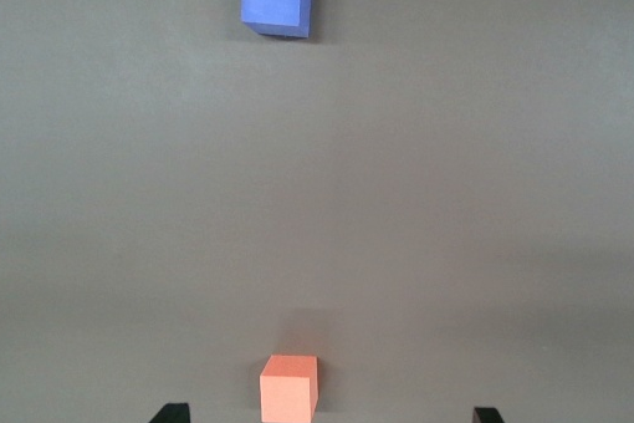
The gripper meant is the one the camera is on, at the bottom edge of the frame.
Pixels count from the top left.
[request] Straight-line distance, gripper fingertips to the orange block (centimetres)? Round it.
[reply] 43 centimetres
